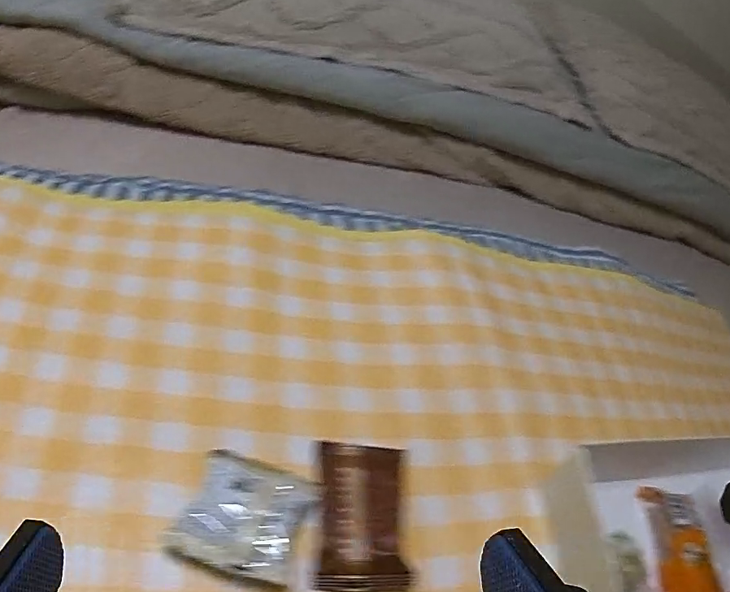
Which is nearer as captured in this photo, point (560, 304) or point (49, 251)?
point (49, 251)

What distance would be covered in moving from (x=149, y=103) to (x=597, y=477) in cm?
63.6

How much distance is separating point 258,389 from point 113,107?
49.3cm

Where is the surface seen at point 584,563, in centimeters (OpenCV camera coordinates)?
(13.9, 15.0, 26.0)

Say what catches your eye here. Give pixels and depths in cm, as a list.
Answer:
- yellow checked cloth (123,354): 29.3 cm
- brown snack bar (361,516): 26.1 cm
- silvery white packet (239,533): 23.5 cm

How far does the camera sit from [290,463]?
10.77 inches

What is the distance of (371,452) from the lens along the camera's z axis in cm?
29.1

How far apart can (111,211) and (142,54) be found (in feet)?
1.00

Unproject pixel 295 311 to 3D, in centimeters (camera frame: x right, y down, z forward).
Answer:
(-4.8, 1.1, 35.6)

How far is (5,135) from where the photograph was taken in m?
0.51

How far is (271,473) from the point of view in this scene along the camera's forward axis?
265 mm

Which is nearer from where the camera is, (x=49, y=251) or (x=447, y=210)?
(x=49, y=251)

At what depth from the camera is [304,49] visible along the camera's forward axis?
0.65 metres

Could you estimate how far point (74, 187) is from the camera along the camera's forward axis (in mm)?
425

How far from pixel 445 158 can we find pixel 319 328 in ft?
1.53

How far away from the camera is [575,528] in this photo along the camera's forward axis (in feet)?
0.91

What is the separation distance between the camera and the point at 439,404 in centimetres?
32.9

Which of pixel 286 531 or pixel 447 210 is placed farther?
pixel 447 210
